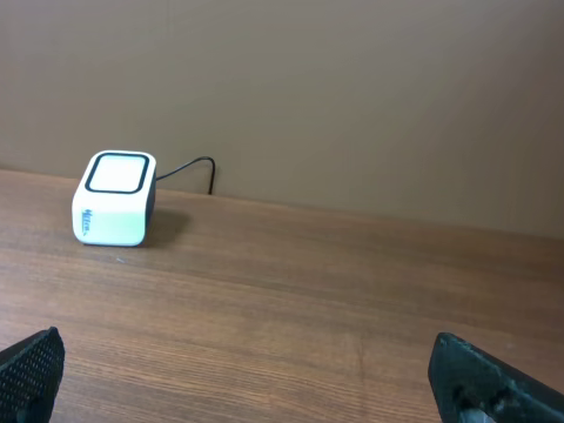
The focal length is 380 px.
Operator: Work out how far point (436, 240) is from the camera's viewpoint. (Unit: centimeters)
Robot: 59.3 centimeters from the camera.
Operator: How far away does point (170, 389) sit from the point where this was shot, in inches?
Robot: I'd estimate 11.5 inches.
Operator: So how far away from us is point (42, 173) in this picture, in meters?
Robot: It's roughly 0.646 meters from the lens.
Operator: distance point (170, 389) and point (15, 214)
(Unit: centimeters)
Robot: Close to 38.5 centimeters.
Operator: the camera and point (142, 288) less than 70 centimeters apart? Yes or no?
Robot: Yes.
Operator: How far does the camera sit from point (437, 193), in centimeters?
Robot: Roughly 62.6 centimeters from the viewpoint.
